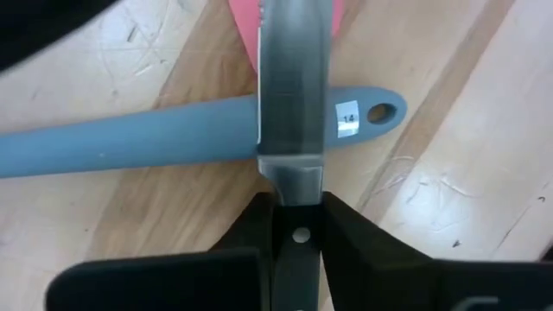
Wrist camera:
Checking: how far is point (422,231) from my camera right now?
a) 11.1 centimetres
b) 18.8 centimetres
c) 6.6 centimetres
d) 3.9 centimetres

a)

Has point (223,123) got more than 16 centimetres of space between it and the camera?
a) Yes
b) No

b)

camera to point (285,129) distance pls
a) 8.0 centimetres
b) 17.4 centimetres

a)

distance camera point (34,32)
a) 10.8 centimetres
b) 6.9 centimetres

b)

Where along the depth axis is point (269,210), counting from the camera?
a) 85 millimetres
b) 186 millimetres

a)

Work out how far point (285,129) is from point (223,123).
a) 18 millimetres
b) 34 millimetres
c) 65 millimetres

a)

